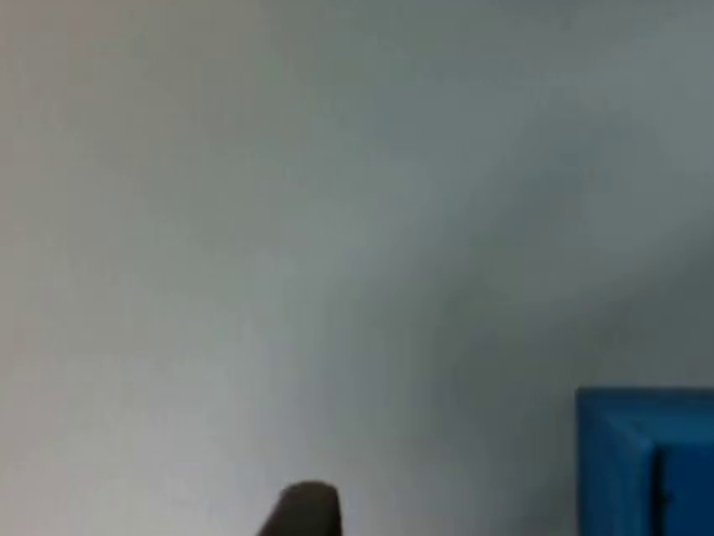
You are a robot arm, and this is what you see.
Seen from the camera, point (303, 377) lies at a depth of 6 in.
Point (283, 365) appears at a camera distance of 6 in.
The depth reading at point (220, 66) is 6 in.
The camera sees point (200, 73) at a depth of 6 in.
